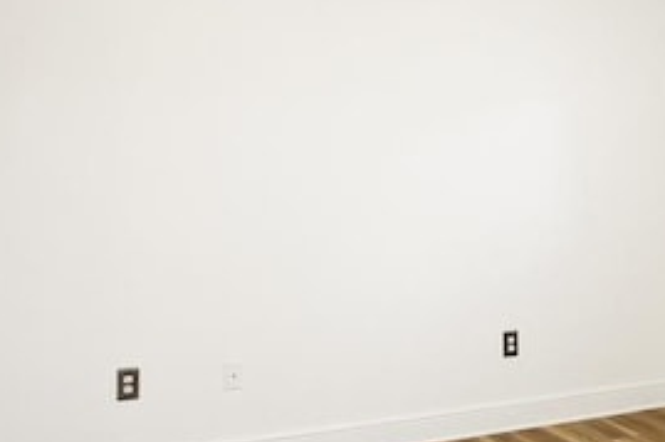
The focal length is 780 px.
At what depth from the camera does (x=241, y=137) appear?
3.34m

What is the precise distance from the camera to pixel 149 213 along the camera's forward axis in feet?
10.7

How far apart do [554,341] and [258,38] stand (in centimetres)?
205

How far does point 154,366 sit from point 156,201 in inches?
26.1

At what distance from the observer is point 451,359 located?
3.65 metres

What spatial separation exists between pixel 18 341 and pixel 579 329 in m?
2.54

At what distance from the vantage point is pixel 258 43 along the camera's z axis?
3341mm

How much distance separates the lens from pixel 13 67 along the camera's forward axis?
3091mm

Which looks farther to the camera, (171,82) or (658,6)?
(658,6)

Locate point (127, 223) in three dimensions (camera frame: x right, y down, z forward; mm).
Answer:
(-791, 4, 3232)

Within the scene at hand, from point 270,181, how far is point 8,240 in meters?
1.01

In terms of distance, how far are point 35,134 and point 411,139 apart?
155 centimetres

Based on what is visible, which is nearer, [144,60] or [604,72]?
[144,60]

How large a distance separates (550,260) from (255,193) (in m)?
1.51

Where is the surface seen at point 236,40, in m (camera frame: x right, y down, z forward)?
(-0.39, -0.76, 3.31)

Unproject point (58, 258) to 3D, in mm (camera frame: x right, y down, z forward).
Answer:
(-1027, 135, 3167)

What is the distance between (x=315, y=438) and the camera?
3446mm

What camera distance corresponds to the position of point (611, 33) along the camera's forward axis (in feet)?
12.7

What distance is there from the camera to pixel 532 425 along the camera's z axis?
3.76m

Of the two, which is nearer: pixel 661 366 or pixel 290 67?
pixel 290 67

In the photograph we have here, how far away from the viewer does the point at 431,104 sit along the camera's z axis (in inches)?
141
